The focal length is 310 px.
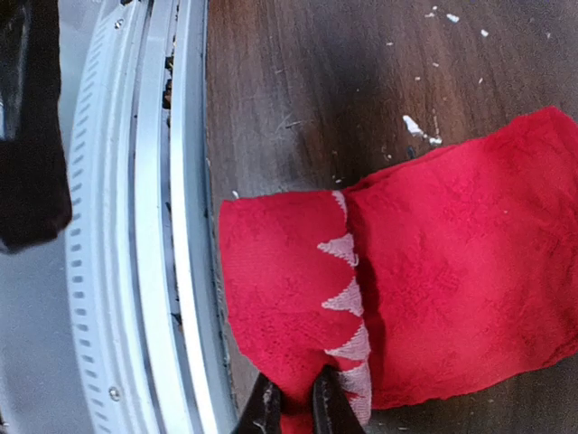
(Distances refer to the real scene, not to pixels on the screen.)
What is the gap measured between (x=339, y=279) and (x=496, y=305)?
53 millimetres

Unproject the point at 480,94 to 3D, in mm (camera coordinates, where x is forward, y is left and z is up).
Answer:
(96, -71, 46)

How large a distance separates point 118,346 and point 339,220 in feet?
0.503

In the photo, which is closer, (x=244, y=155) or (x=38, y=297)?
(x=244, y=155)

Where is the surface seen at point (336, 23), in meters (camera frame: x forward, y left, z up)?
(0.122, -0.020, 0.089)

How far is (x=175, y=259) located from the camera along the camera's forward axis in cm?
14.1

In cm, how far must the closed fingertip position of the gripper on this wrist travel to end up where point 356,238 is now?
5.1

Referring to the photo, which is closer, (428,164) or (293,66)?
(428,164)

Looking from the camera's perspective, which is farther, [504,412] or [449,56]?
[449,56]

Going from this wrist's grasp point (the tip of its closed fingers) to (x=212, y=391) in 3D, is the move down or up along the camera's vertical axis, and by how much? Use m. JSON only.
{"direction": "down", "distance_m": 0.029}

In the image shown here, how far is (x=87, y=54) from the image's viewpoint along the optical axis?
0.213 meters

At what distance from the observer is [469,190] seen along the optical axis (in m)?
0.088

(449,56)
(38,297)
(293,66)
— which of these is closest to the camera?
(449,56)

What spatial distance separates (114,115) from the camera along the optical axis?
0.176m

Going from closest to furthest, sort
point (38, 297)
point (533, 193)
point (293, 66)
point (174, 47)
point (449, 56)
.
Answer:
point (533, 193), point (449, 56), point (293, 66), point (174, 47), point (38, 297)

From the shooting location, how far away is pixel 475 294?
0.083 meters

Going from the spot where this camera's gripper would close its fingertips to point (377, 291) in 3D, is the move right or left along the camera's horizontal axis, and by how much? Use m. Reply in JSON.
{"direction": "right", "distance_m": 0.026}

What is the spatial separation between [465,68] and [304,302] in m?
0.106

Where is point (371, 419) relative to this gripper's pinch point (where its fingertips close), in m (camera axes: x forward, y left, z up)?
(0.006, -0.029, -0.024)

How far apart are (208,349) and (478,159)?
0.136 metres

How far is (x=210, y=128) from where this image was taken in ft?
0.463

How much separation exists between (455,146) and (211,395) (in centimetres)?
14.8

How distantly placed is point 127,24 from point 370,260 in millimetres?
250

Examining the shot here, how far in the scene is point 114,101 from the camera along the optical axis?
0.585 ft

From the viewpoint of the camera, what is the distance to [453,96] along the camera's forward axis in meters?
0.100

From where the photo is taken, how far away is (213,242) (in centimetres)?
13.5

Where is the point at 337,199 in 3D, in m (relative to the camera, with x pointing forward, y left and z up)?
(0.087, -0.013, 0.005)
